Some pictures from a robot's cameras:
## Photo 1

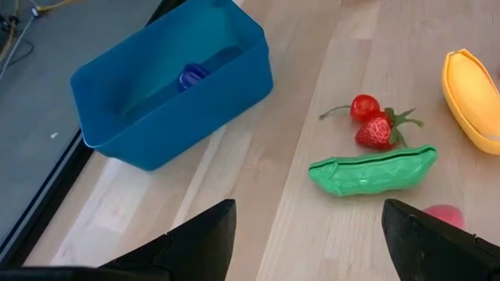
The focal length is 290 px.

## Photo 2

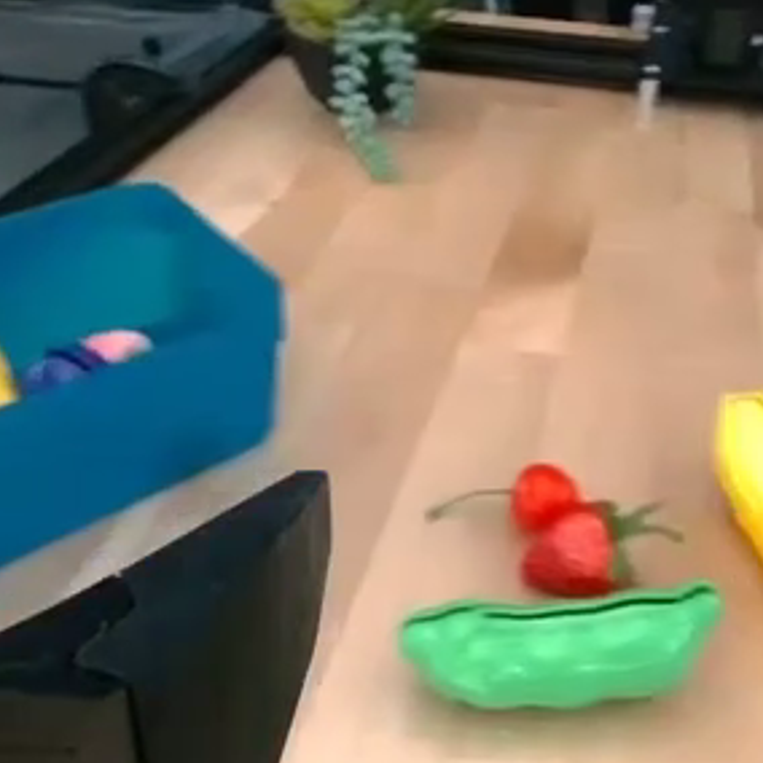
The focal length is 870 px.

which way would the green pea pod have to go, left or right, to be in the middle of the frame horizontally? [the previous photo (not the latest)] left
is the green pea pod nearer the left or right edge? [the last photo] right
